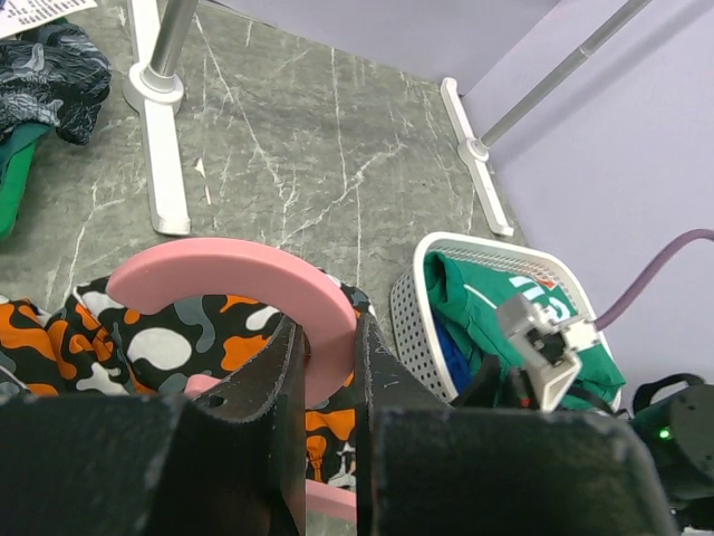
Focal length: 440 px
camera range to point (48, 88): 34 centimeters
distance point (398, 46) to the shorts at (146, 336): 71 centimeters
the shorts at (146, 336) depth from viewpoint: 30 centimeters
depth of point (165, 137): 45 centimeters
